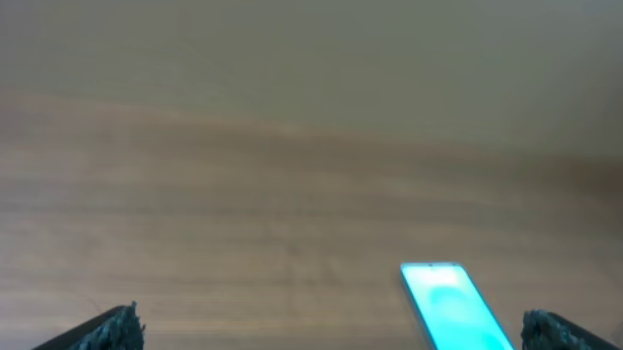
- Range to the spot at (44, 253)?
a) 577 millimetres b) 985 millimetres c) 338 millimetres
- c
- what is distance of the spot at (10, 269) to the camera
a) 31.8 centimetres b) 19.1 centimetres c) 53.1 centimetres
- a
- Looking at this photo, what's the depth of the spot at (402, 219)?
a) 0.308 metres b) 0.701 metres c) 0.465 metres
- c
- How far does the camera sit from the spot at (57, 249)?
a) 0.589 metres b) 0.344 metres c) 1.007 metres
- b
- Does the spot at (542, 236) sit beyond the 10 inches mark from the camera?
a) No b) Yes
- b
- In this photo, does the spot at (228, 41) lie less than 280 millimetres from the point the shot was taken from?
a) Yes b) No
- b
